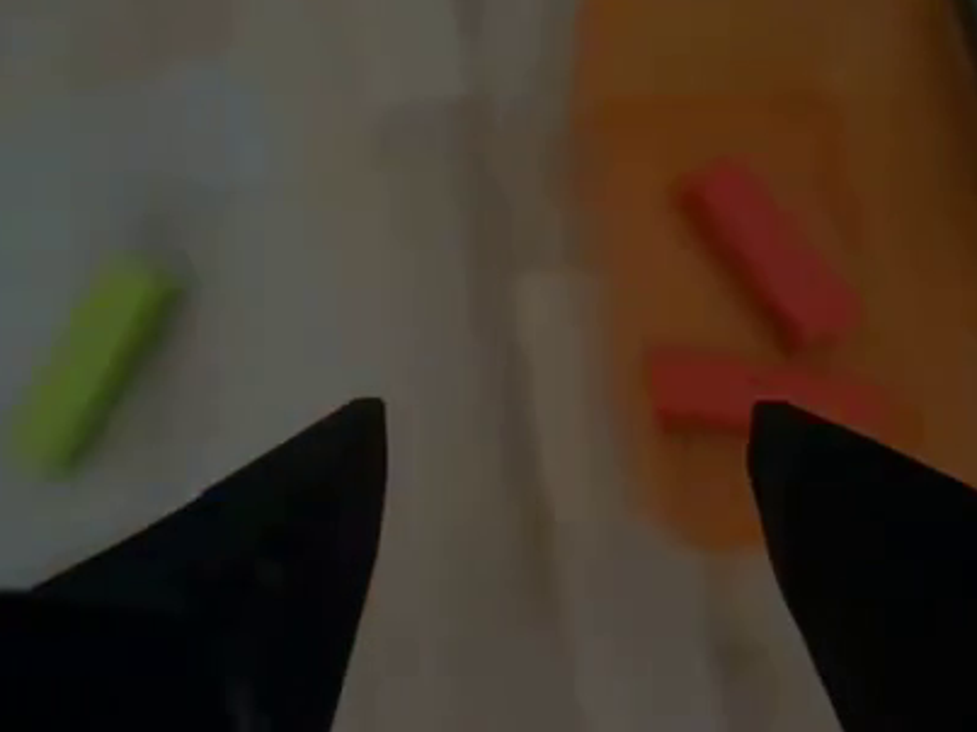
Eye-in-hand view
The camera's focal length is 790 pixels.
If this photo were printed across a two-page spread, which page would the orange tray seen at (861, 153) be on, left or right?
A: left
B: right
B: right
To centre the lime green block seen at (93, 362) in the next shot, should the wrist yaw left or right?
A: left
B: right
A: left
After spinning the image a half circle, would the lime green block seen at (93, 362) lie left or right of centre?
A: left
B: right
B: right
